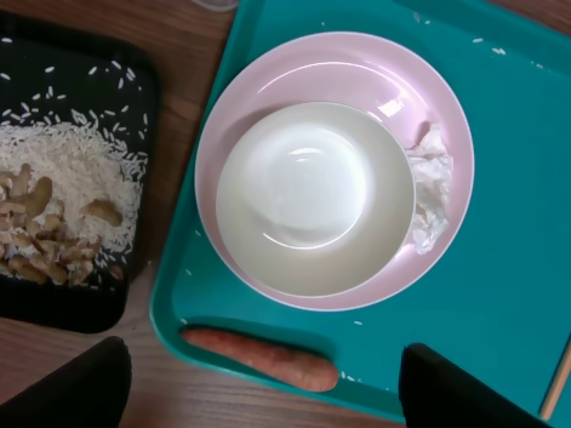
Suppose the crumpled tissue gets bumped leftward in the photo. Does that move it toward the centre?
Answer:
yes
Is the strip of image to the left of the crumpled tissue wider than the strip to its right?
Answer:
yes
